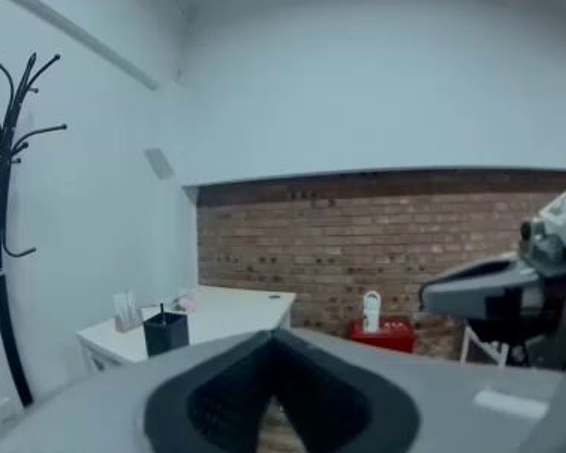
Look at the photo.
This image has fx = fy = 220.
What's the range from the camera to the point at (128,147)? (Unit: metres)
1.115 metres or so.
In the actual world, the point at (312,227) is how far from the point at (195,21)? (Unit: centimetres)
About 197.8 centimetres, straight-line.
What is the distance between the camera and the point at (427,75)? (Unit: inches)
41.4 inches.
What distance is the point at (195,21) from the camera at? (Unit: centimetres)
140.5 centimetres, roughly.
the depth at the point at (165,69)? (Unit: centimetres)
Estimated at 127.8 centimetres.
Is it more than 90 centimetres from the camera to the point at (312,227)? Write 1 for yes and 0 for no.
1
